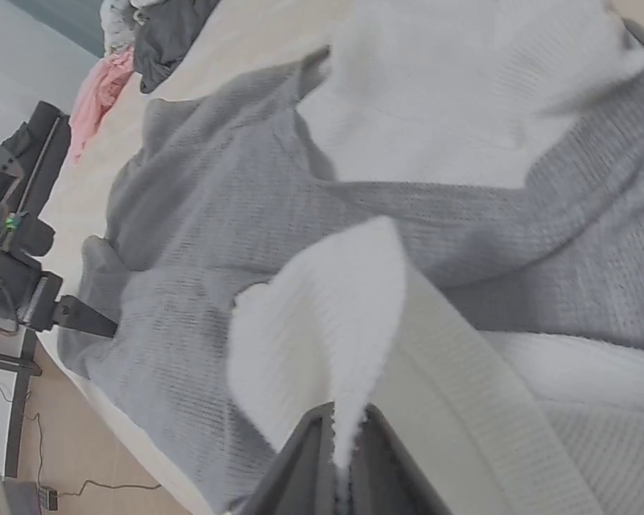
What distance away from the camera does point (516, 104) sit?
0.422 ft

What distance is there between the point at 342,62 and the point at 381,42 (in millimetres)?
25

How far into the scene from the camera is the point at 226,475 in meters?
0.147

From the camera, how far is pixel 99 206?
0.495 meters

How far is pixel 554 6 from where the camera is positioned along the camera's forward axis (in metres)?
0.099

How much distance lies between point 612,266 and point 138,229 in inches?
14.98

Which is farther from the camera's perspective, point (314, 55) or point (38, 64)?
point (38, 64)

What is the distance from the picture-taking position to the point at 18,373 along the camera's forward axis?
6.099 ft

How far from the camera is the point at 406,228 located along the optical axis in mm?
171

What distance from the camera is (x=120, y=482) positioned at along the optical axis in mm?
1050

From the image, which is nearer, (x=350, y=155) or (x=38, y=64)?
(x=350, y=155)

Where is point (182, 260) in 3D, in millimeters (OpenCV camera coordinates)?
(-106, 4, 272)

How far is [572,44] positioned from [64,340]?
496mm

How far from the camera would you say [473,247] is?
14.1cm

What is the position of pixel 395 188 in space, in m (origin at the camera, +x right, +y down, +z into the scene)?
(0.034, -0.032, 0.168)

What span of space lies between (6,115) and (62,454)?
76.77 inches

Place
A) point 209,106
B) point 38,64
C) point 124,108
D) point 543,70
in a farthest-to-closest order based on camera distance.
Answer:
point 38,64
point 124,108
point 209,106
point 543,70

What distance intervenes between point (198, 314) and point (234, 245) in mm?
50

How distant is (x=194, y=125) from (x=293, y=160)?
0.145 meters

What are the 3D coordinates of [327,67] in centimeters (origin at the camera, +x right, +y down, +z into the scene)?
(0.3, -11.9, 21.2)

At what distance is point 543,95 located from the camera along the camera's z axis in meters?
0.111

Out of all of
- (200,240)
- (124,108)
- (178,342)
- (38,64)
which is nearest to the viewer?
(178,342)

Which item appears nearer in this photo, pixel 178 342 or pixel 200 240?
pixel 178 342
